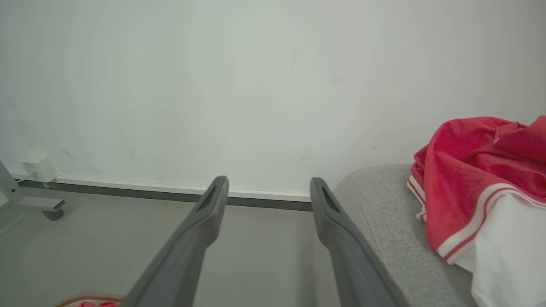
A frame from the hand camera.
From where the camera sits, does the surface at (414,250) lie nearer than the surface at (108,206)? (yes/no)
Yes.
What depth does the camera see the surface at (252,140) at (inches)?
24.1
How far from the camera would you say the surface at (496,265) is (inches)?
5.6
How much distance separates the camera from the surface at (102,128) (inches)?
25.7
